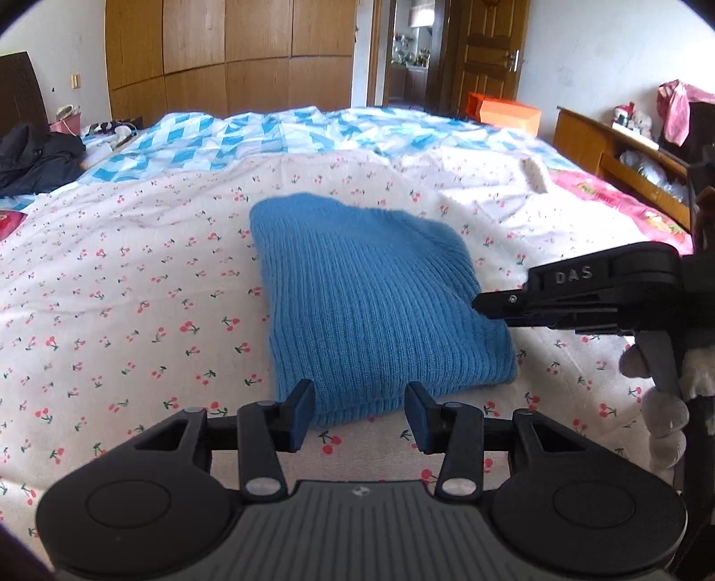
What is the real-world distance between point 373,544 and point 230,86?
2.320m

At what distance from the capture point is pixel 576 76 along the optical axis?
4.544 feet

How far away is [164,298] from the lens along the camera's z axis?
27.2cm

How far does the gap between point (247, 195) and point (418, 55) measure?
597.9 cm

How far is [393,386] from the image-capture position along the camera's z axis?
0.184 metres

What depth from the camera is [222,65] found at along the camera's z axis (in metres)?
1.535

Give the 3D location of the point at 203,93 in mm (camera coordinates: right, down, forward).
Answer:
(-1004, -1382, 1619)

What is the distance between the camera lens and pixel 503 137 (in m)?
0.821

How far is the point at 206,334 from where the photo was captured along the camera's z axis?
0.788 feet

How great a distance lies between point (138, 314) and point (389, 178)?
352 millimetres

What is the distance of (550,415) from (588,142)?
1531 mm

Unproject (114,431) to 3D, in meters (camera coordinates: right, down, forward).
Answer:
(-0.166, 0.081, 0.168)

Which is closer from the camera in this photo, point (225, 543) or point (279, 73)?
point (225, 543)

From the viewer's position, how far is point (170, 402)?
0.191 meters

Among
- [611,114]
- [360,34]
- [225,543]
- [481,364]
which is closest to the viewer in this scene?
[225,543]

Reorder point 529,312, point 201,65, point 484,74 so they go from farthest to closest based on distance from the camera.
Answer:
point 484,74
point 201,65
point 529,312

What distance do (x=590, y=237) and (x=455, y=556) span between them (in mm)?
490

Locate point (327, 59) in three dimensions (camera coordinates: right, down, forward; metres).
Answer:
(-0.216, -1.626, 1.707)

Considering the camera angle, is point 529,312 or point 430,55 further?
point 430,55

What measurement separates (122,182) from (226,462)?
60.9cm

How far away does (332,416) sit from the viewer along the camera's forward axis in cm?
18.3

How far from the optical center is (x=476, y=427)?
0.084 meters

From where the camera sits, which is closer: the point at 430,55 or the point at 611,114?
the point at 611,114
